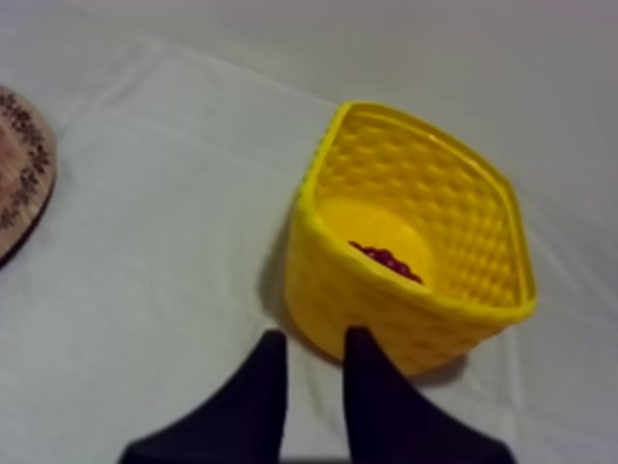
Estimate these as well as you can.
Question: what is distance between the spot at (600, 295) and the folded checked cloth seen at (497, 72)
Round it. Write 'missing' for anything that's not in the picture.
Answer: missing

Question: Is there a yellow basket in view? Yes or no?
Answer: Yes.

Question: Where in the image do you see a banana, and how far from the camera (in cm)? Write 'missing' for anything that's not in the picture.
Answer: missing

